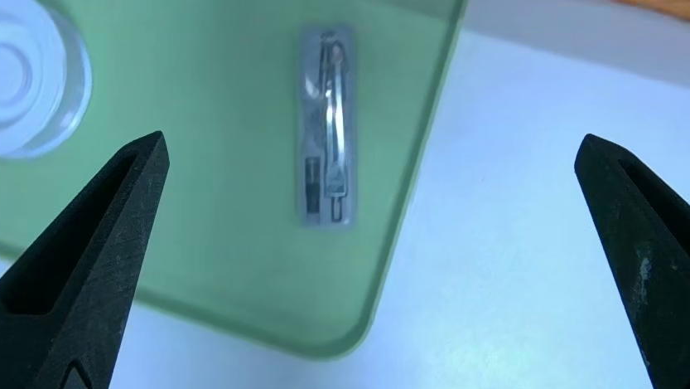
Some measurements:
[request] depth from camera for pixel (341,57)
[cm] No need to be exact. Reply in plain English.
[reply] Seen from the camera, pixel (341,57) lies at a depth of 33 centimetres.
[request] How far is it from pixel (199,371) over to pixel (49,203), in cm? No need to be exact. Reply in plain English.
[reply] Pixel (49,203) lies at a distance from pixel (199,371) of about 15 centimetres.
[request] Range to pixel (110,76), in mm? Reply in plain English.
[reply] In this image, the depth of pixel (110,76) is roughly 343 millimetres.
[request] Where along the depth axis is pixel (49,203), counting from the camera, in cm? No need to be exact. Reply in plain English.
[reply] The depth of pixel (49,203) is 35 centimetres.
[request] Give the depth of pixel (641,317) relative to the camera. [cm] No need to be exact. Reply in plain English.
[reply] The distance from the camera to pixel (641,317) is 10 centimetres.
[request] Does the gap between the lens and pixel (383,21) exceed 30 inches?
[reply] No
